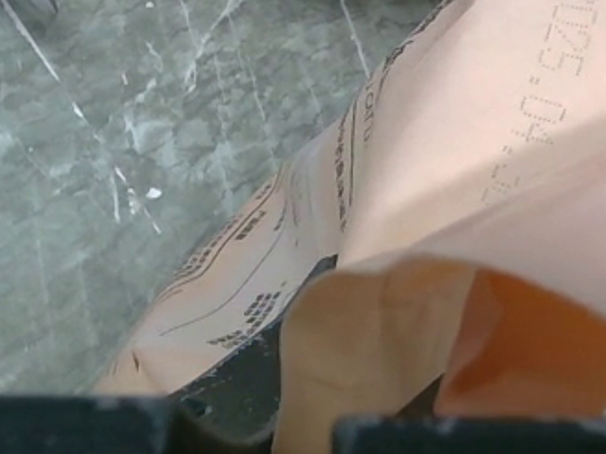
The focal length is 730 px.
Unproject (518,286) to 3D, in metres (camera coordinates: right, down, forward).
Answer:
(0.023, 0.006, 0.074)

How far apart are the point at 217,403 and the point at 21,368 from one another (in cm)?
24.4

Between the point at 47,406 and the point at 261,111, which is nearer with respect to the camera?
the point at 47,406

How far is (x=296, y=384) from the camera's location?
0.281 ft

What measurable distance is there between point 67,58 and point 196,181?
0.301 ft

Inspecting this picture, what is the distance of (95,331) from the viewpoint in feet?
1.032

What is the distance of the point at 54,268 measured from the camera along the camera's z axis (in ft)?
1.055

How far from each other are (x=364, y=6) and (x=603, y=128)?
1.244 feet

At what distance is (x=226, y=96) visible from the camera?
395 millimetres

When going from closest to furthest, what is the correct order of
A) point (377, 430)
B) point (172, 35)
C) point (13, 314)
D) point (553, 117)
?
point (377, 430), point (553, 117), point (13, 314), point (172, 35)

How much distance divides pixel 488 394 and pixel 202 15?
372 mm

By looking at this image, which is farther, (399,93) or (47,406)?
(399,93)

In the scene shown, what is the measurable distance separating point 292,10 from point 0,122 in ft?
0.610

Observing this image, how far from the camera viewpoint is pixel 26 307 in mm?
310

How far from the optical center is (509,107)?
11.5 centimetres

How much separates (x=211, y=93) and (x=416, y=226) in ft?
1.007

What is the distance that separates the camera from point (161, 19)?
0.405 m

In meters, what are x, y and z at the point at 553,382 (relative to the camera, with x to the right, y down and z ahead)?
(0.027, 0.017, 0.076)

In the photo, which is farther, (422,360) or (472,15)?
(472,15)

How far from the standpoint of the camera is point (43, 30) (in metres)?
0.376

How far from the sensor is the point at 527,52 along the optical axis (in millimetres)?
123

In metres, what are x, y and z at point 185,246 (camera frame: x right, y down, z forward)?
(-0.054, 0.009, 0.346)

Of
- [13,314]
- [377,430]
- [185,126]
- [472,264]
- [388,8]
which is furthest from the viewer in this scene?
[388,8]
